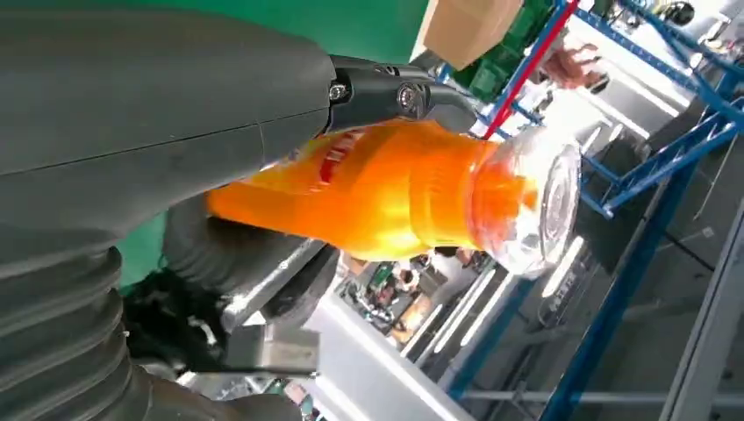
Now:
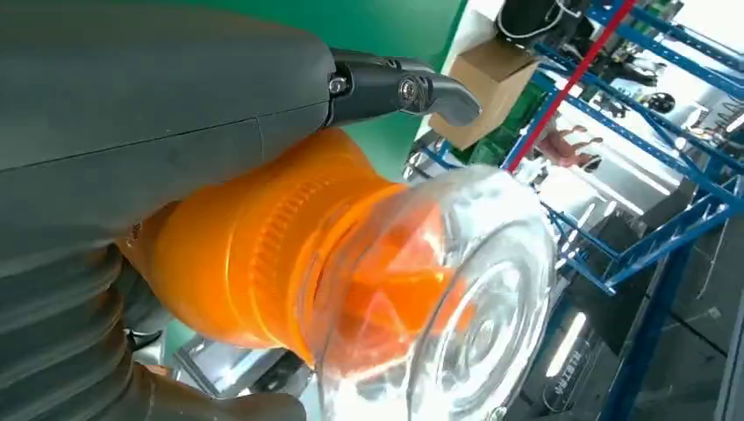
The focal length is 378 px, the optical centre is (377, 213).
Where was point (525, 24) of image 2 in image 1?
out of view
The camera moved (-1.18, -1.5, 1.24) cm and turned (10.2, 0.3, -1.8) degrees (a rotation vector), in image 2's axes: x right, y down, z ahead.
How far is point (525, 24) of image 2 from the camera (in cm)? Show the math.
Same point in image 1: out of view, so can't triangulate
Depth by eye ≈ 85.6 cm
